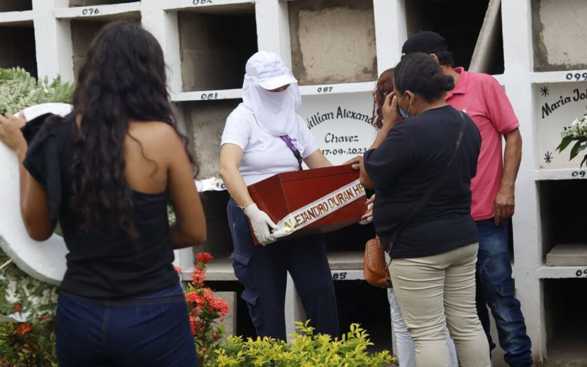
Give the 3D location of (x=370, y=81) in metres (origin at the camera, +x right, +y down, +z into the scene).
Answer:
(0.40, -0.54, 4.45)

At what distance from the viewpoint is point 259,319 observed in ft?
12.3

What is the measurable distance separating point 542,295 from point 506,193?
869 mm

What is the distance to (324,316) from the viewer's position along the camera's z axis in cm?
377

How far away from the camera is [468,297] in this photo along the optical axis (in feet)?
10.6

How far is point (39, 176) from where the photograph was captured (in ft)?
7.01

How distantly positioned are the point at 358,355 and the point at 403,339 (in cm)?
64

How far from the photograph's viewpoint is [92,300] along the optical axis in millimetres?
2145

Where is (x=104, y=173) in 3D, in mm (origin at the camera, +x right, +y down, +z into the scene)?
(-465, -25, 2074)

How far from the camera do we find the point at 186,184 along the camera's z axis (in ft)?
7.15

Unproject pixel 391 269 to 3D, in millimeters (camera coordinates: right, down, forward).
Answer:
(368, 321, 3166)

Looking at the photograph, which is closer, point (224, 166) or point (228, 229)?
point (224, 166)

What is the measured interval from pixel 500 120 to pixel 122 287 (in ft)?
6.92

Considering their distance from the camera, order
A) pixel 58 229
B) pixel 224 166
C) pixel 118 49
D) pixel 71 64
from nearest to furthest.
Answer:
1. pixel 118 49
2. pixel 58 229
3. pixel 224 166
4. pixel 71 64

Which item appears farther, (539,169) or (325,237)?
(325,237)

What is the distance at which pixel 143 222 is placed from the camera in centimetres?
214

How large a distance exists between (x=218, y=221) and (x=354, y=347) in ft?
7.13

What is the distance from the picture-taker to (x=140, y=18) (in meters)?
4.93

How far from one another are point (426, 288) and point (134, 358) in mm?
1306

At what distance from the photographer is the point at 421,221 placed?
120 inches

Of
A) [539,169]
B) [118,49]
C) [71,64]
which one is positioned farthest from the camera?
[71,64]

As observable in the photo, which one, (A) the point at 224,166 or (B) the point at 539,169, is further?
(B) the point at 539,169

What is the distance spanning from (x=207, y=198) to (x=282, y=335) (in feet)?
4.58
